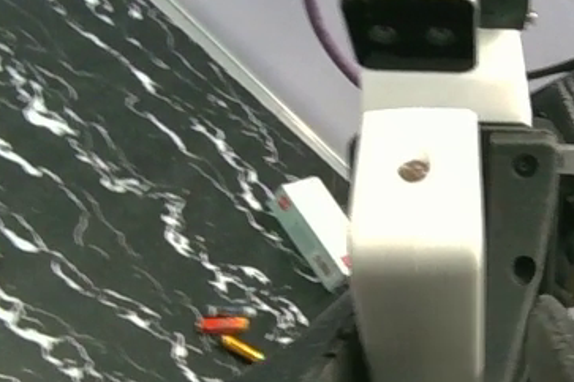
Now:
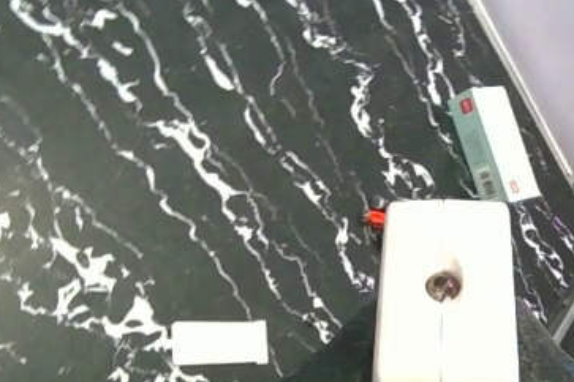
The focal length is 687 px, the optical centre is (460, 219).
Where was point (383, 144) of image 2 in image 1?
[207, 258]
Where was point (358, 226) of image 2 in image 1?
[194, 337]
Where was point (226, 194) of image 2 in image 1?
[48, 344]
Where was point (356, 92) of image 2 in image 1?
[168, 219]
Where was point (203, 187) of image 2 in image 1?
[21, 343]
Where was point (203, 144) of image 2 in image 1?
[13, 306]
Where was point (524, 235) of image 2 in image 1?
hidden
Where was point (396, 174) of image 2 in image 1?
[226, 281]
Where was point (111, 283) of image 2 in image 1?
out of view
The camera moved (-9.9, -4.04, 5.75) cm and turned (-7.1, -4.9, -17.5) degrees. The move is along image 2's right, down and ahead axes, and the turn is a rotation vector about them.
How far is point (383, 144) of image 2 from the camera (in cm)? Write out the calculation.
Match in image 1: (207, 258)
Lens distortion: small
Corrected for the turn = (207, 258) rotated by (7.1, 4.9, 17.5) degrees = (282, 106)
Parallax in x = 282 - 383 = -101 px
Pixels from centre = 282 - 460 = -178 px
Depth = (focal length · move right - pixels from centre · move ahead) / parallax = (687 · (-9.9) - (-178) · 5.75) / (-101) = (-6801.3 - (-1023.5)) / (-101) = -5777.8 / (-101) = 57.2 cm
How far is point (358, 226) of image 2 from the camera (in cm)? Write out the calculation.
Match in image 1: (194, 337)
Lens distortion: small
Corrected for the turn = (194, 337) rotated by (7.1, 4.9, 17.5) degrees = (251, 177)
Parallax in x = 251 - 358 = -107 px
Pixels from centre = 251 - 460 = -209 px
Depth = (focal length · move right - pixels from centre · move ahead) / parallax = (687 · (-9.9) - (-209) · 5.75) / (-107) = (-6801.3 - (-1201.75)) / (-107) = -5599.55 / (-107) = 52.3 cm
